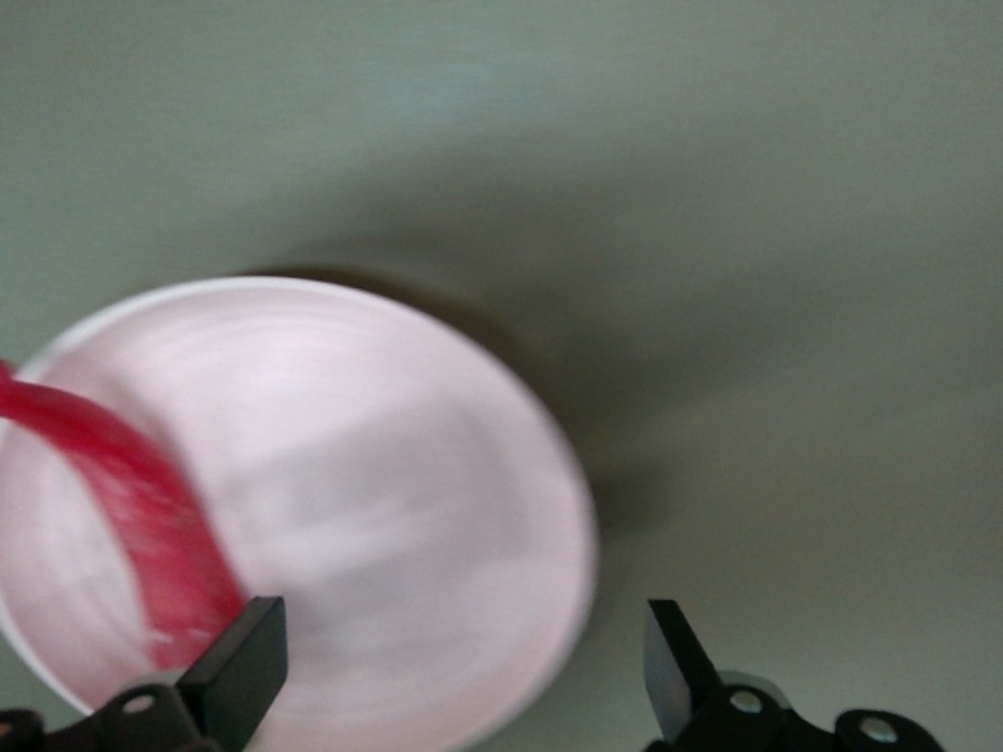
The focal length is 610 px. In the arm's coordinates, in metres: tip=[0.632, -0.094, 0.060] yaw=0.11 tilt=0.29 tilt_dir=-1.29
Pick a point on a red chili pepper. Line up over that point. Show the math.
Red chili pepper: at (190, 591)
Going straight down, the gripper lands at: (468, 495)
Offset right in the image ≈ -0.095 m
Offset up in the image ≈ -0.021 m
Image right, in the arm's axes = (cos(yaw), sin(yaw)) = (cos(0.11), sin(0.11)) = (0.994, 0.110)
Image up, in the arm's axes = (-sin(yaw), cos(yaw)) = (-0.110, 0.994)
Move = offset right × image right + offset up × image up = -0.095 × (0.994, 0.110) + (-0.021) × (-0.110, 0.994) = (-0.092, -0.031) m
Target = tip + move = (0.632, -0.094) + (-0.092, -0.031) = (0.540, -0.125) m
Length of the move = √((-0.092)² + (-0.031)²) = 0.097 m
Lined up already (within 0.02 m)? 0.097 ≥ 0.02, so no
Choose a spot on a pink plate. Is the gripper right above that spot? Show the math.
Pink plate: at (384, 481)
Going straight down, the gripper lands at: (468, 495)
Offset right in the image ≈ -0.029 m
Offset up in the image ≈ 0.006 m
Image right, in the arm's axes = (cos(yaw), sin(yaw)) = (cos(0.11), sin(0.11)) = (0.994, 0.110)
Image up, in the arm's axes = (-sin(yaw), cos(yaw)) = (-0.110, 0.994)
Move = offset right × image right + offset up × image up = -0.029 × (0.994, 0.110) + 0.006 × (-0.110, 0.994) = (-0.029, 0.003) m
Target = tip + move = (0.632, -0.094) + (-0.029, 0.003) = (0.603, -0.091) m
Length of the move = √((-0.029)² + 0.003²) = 0.029 m
Lined up (within 0.02 m)? 0.029 ≥ 0.02, so no
